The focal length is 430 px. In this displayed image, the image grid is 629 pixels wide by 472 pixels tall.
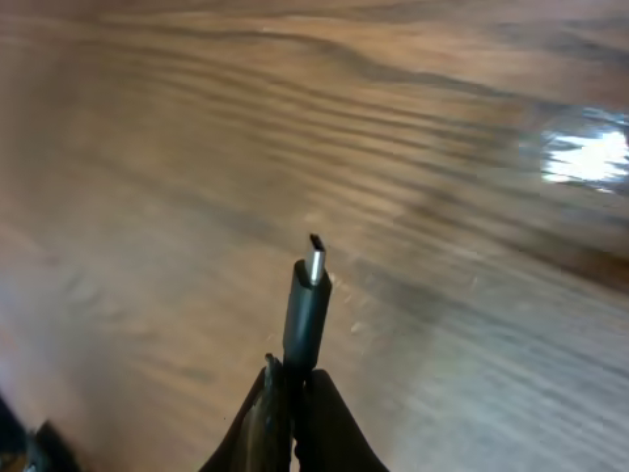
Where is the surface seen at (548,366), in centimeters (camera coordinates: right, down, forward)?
(6.2, 3.5, 11.4)

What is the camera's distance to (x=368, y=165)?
134 mm

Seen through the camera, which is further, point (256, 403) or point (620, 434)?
point (620, 434)

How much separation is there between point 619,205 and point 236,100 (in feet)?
0.418

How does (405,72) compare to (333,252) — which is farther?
(333,252)

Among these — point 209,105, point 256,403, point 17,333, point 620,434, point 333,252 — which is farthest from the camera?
point 17,333

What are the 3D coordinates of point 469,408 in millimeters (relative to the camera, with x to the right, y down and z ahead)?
(47, 53, 130)

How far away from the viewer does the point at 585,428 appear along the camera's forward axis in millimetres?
111

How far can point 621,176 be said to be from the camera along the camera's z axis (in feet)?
0.313

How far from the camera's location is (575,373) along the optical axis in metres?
0.110

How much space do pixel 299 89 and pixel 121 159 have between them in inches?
5.02

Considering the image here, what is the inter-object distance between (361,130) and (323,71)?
0.024m

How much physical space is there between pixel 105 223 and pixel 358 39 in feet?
0.630

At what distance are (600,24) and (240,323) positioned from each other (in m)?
0.161

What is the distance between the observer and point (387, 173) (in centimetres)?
13.1

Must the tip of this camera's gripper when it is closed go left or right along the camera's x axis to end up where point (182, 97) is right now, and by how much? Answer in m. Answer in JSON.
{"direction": "left", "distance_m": 0.055}

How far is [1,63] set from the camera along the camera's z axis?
0.980 feet

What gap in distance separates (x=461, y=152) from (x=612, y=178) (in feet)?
0.114

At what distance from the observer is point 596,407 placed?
10.9 centimetres

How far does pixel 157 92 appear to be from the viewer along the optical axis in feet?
0.631

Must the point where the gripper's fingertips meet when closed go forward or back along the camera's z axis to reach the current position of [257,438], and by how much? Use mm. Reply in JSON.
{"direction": "back", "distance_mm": 32}

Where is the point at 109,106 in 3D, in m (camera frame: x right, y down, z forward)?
(-0.108, -0.068, 0.221)

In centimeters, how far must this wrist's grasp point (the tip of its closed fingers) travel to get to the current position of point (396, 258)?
5.6

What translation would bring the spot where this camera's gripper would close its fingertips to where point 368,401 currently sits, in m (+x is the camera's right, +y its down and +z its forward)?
(0.022, 0.026, 0.060)

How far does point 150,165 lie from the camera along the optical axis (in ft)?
0.685

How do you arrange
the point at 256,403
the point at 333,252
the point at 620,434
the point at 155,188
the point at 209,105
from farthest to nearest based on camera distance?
the point at 155,188, the point at 209,105, the point at 333,252, the point at 620,434, the point at 256,403

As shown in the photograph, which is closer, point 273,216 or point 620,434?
point 620,434
